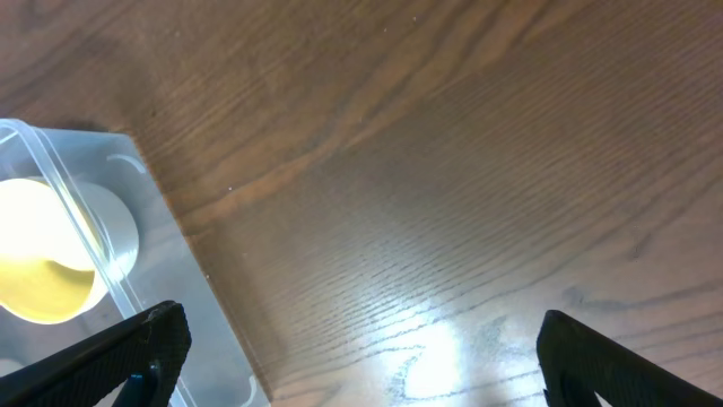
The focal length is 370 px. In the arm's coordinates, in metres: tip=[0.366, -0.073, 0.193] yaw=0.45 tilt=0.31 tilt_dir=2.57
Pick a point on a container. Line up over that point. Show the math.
Container: pixel (86, 163)
Going straight down, the gripper lands at: (402, 204)
Gap right in the picture ≈ -0.239 m
Gap up in the picture ≈ 0.034 m
Picture right, in the arm's axes = (cos(yaw), sin(yaw)) = (cos(0.45), sin(0.45)) = (0.900, 0.435)
Picture up, in the arm's axes = (-sin(yaw), cos(yaw)) = (-0.435, 0.900)
Move = gap right · picture right + gap up · picture up = -0.239 · (0.900, 0.435) + 0.034 · (-0.435, 0.900) = (-0.230, -0.073) m
Target = tip + move = (0.366, -0.073) + (-0.230, -0.073) = (0.136, -0.146) m
Length of the move = √((-0.230)² + (-0.073)²) = 0.241 m
Lined up already (within 0.02 m)? 0.241 ≥ 0.02, so no
